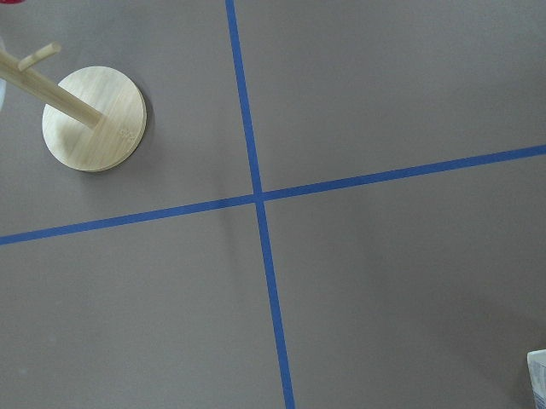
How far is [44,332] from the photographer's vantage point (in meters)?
0.461

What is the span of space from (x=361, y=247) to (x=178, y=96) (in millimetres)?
276

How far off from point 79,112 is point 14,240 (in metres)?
0.183

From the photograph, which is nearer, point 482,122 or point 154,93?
point 482,122

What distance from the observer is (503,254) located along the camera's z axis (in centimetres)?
41.5

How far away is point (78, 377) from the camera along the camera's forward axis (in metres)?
0.451

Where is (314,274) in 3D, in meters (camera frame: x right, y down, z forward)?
(0.045, 0.074, 0.434)

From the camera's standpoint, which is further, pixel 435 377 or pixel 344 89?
pixel 344 89

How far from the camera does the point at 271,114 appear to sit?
1.503ft

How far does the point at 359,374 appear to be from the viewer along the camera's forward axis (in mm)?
418

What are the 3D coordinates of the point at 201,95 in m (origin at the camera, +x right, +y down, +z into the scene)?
(-0.085, -0.132, 0.470)

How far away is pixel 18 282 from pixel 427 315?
1.541 feet

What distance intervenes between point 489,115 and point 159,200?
1.245ft

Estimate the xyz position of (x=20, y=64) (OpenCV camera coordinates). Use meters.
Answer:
(-0.214, -0.121, 0.334)

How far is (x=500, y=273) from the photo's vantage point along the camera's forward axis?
1.355 feet

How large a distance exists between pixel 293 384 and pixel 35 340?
0.997 ft

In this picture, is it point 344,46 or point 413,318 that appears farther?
point 344,46

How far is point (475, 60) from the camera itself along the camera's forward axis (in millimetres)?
439

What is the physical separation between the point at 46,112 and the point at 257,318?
34.9cm

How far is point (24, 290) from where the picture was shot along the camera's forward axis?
18.46 inches

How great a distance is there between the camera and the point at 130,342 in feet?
1.471
